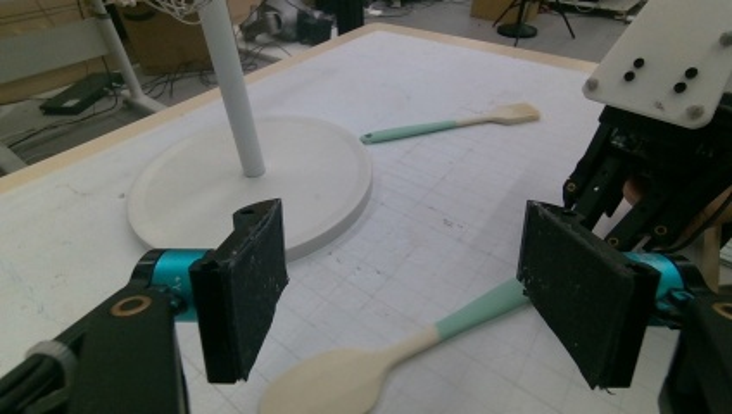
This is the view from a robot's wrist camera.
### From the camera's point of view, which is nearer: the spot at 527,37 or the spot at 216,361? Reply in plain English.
The spot at 216,361 is closer to the camera.

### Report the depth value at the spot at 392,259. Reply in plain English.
About 26.6 cm from the camera.

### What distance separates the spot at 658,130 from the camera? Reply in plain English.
Its depth is about 19.5 cm.

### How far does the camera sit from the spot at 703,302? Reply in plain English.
6.3 cm or so.

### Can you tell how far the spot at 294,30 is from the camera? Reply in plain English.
The spot at 294,30 sits about 236.9 cm away.

